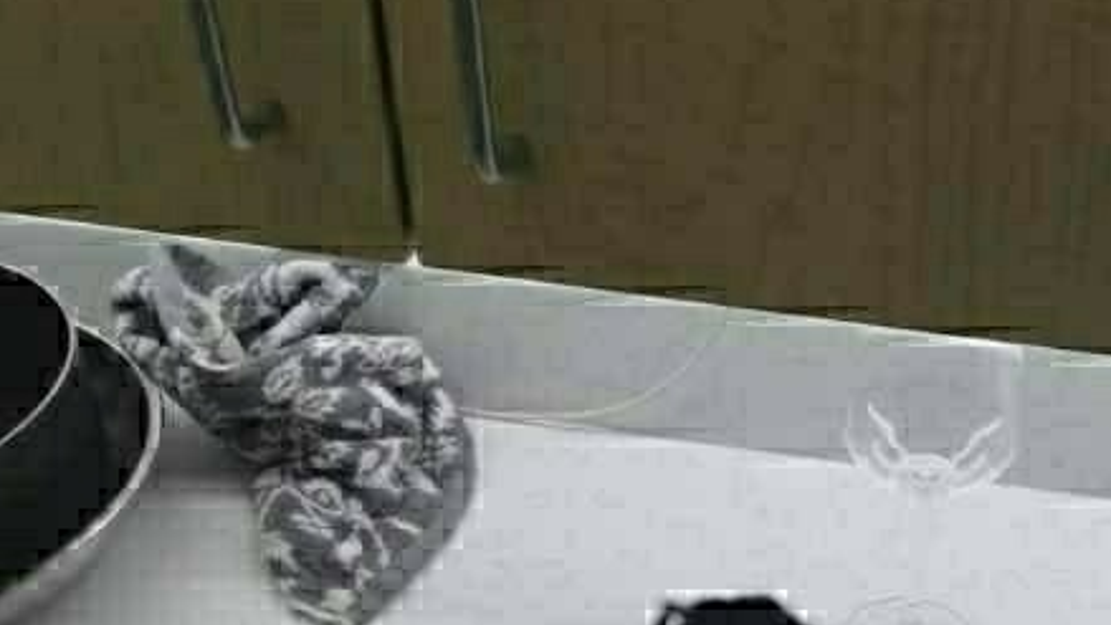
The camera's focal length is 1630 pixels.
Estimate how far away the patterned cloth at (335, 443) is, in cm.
81.3
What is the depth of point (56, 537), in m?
0.745
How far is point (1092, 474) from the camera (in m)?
0.857
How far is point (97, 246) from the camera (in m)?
0.853
